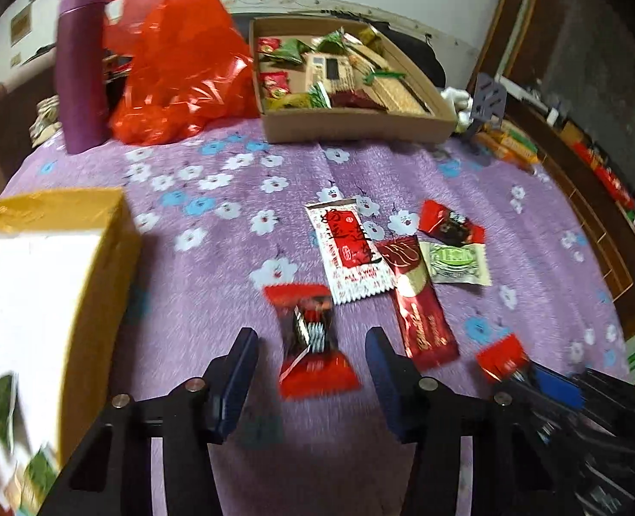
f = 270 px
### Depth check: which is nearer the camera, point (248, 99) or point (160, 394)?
Of the two, point (248, 99) and point (160, 394), the one nearest the camera is point (160, 394).

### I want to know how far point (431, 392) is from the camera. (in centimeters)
The depth at point (431, 392) is 7.0 cm.

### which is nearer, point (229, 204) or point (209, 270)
Of point (229, 204) and point (209, 270), the lower depth value goes to point (209, 270).

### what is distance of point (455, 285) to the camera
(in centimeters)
From the lens, point (455, 285) is about 17.1 cm away.

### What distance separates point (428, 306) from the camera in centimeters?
The estimated depth of point (428, 306) from the camera is 14.5 cm.

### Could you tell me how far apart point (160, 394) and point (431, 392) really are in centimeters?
The direct distance between point (160, 394) and point (431, 392) works out to 11.9 cm.

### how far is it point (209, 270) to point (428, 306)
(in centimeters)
The straight-line distance between point (209, 270) and point (428, 306) is 12.9 cm.

